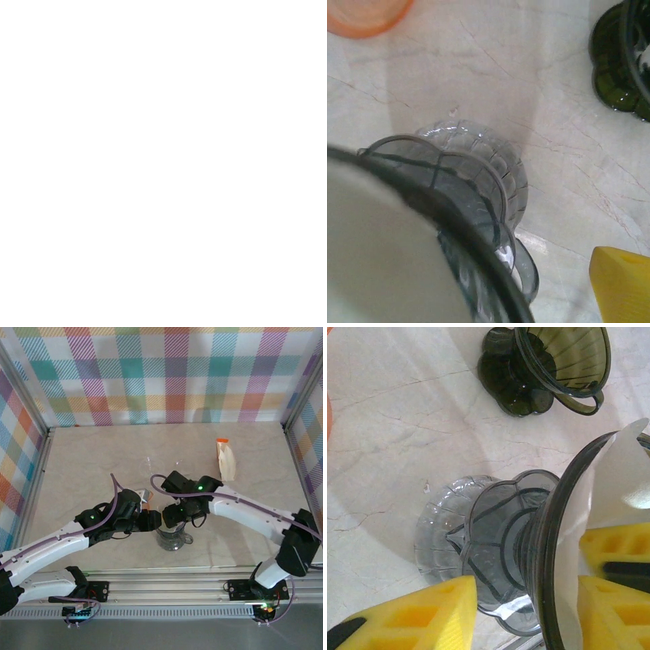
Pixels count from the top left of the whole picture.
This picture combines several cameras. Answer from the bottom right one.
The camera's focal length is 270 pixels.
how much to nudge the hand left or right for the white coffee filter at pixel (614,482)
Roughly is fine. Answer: Right: 3 cm
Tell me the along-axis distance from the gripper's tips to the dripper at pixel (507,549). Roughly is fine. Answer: 5 cm
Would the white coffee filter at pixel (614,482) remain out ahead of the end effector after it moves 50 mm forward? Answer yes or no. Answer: No
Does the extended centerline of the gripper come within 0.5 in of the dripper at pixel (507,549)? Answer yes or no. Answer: No
